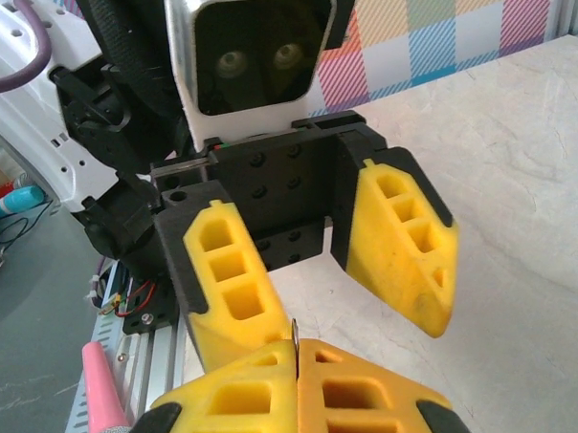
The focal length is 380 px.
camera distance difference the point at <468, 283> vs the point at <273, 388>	305 mm
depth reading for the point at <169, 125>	235 mm
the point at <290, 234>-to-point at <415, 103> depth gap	459 mm
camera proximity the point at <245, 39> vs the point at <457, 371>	the point at <245, 39>
